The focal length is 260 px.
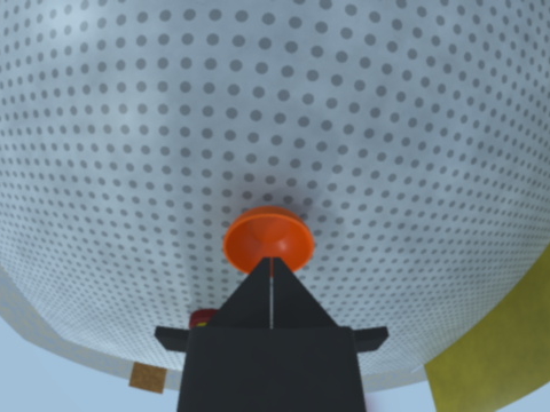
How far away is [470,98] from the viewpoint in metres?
0.185

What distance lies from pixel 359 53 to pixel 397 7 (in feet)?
0.174

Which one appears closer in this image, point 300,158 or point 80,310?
point 300,158

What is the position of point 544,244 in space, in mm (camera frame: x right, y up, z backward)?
(568, -80, -330)

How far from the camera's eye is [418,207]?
261 millimetres

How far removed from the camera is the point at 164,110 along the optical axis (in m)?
0.193

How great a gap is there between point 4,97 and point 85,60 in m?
0.140

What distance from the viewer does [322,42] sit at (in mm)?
166

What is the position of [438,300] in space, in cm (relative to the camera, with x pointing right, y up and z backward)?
(30.1, -17.4, -39.1)

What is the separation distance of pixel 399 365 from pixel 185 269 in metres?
0.710

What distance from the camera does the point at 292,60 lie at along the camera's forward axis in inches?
6.86

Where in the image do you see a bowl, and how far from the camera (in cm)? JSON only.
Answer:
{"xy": [267, 239], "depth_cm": 27.6}

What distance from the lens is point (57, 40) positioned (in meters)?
0.140

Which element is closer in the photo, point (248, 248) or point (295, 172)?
point (295, 172)

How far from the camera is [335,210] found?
0.852ft

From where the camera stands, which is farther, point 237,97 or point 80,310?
point 80,310

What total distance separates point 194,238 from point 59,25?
26.5cm

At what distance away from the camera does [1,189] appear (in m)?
0.226
